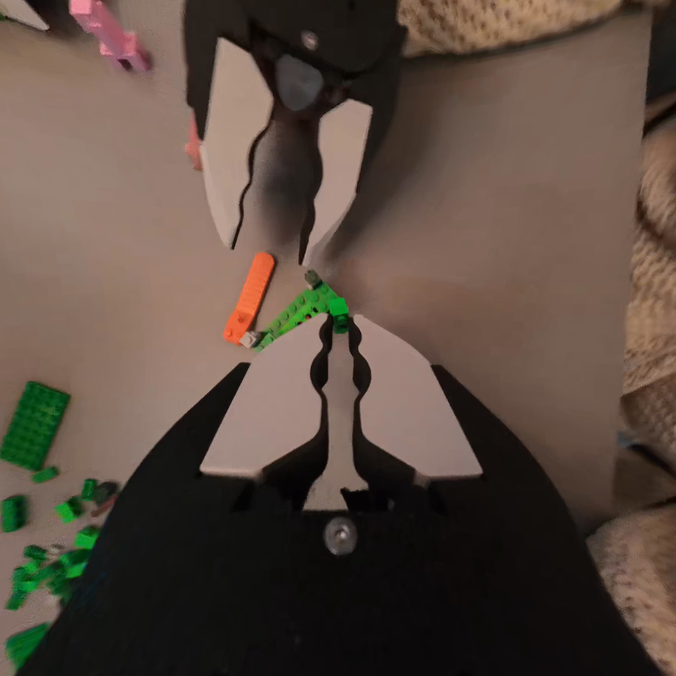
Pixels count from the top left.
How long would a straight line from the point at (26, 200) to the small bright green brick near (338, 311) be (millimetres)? around 273 mm
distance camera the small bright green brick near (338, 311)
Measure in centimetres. around 13.6 cm
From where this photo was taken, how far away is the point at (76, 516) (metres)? around 0.219 m
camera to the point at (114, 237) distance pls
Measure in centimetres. around 22.1 cm
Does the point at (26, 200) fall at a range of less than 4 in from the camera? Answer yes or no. no
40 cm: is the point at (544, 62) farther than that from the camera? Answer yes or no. no
